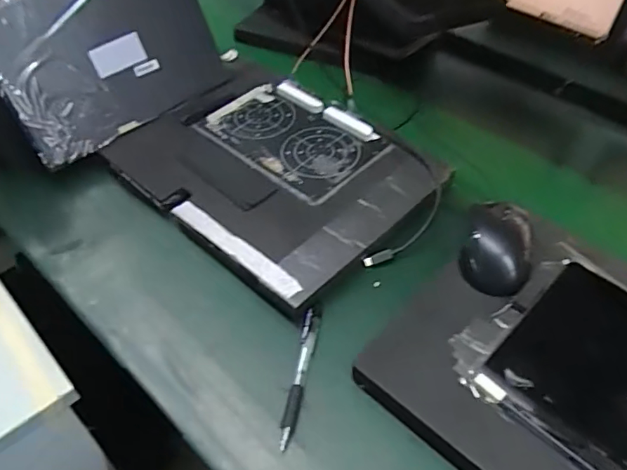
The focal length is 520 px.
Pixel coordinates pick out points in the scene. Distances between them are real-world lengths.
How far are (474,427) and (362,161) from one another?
0.307 meters

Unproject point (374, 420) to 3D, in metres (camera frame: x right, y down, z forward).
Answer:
(0.050, 0.152, 0.427)

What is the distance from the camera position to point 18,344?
592 mm

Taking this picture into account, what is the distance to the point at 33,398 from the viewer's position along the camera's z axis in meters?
0.551

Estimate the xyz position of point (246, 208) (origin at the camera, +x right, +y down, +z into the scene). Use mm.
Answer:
(-69, -27, 542)

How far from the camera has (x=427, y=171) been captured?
0.576 metres

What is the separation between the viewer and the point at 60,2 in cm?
54.0

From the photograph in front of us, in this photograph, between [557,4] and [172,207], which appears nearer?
[172,207]

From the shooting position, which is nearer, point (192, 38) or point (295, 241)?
point (295, 241)

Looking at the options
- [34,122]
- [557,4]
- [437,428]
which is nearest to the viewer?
[437,428]

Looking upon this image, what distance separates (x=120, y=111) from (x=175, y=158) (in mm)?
84

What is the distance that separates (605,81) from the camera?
84.5 cm

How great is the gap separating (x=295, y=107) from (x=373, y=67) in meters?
0.190

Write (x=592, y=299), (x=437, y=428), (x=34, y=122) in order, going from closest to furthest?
(x=437, y=428) < (x=34, y=122) < (x=592, y=299)

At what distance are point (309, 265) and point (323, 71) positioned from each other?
386 millimetres

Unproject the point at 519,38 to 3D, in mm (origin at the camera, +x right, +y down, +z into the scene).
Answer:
(342, -326, 869)

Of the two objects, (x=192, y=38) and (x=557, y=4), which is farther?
(x=557, y=4)

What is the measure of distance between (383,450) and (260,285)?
0.178 meters

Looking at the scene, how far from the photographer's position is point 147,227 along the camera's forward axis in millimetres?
568

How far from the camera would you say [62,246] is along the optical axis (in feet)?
1.782

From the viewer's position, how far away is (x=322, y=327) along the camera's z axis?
474 mm

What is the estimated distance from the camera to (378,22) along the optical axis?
687 millimetres

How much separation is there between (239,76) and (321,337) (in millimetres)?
406
